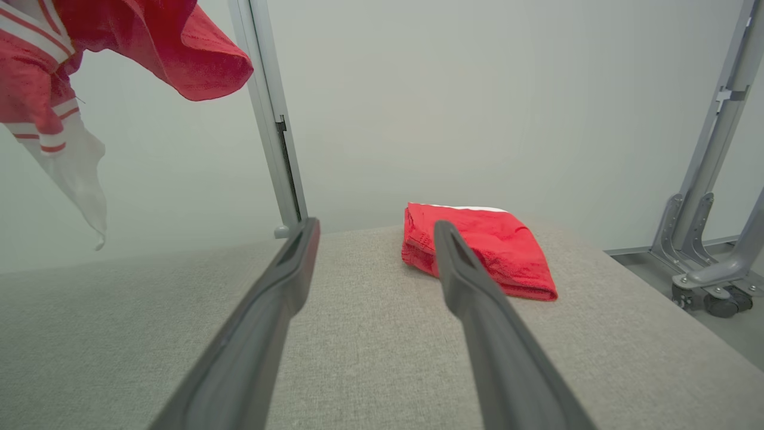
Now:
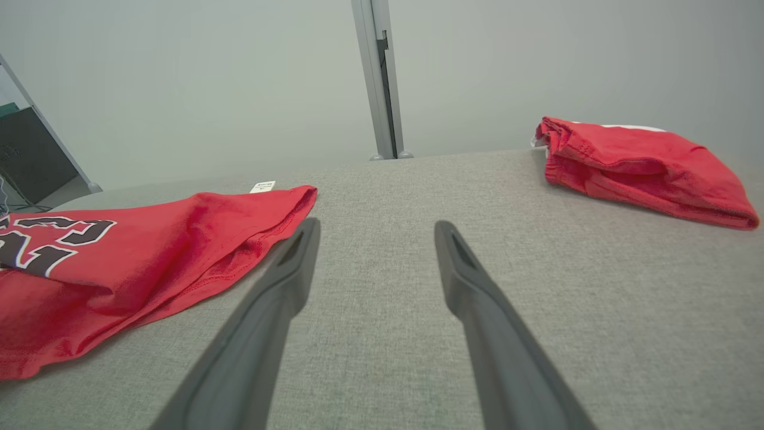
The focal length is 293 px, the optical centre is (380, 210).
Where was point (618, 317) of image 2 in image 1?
[436, 401]
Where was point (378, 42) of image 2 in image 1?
[277, 124]
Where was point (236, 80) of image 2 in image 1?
[128, 156]
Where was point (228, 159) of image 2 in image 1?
[117, 236]
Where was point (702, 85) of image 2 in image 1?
[547, 160]
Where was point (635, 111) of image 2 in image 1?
[501, 182]
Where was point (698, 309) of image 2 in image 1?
hidden
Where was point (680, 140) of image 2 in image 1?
[511, 220]
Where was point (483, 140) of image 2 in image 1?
[382, 209]
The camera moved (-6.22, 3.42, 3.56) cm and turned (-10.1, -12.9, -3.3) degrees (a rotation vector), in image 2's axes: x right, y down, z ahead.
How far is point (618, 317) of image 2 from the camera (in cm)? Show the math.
Match in image 1: (436, 401)
Lens distortion: too large to triangulate
Depth ≈ 16.4 cm
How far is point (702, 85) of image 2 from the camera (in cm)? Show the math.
Match in image 1: (547, 160)
Lens distortion: too large to triangulate
Depth ≈ 51.8 cm
